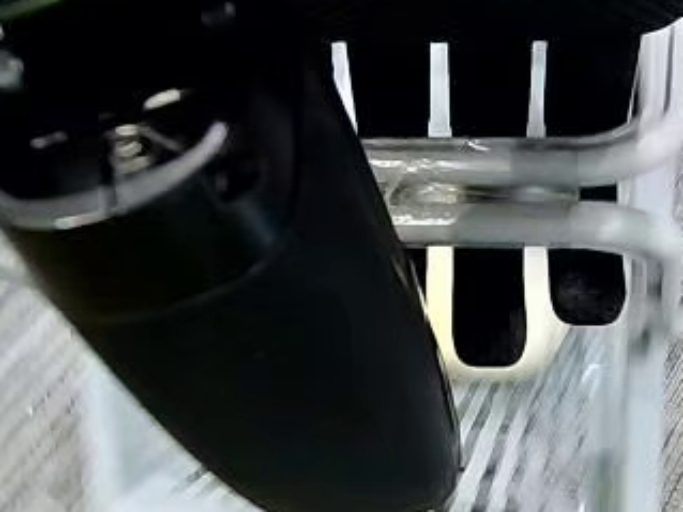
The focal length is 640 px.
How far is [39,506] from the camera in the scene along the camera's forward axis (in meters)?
0.693

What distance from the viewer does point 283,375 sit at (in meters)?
0.066

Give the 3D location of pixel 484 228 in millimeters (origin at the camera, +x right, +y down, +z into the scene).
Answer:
(24, -5, 105)

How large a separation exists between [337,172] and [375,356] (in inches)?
0.83

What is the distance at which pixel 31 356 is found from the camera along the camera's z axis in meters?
0.759

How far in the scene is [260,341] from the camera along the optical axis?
0.205ft

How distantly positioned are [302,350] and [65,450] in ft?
2.375

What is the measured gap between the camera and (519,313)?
0.118m

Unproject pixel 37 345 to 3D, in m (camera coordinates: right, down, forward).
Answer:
(-0.322, 0.096, 0.762)

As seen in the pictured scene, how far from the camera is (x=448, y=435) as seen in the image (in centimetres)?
8.7

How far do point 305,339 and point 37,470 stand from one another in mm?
738

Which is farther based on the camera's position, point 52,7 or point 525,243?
point 525,243

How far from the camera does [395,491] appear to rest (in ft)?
0.274

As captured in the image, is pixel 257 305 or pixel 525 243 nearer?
pixel 257 305

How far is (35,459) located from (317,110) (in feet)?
2.463

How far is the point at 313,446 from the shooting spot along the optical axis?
73 millimetres

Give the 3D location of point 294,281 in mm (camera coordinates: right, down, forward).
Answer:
(-4, 2, 60)

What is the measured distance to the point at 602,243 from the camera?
11.1 centimetres
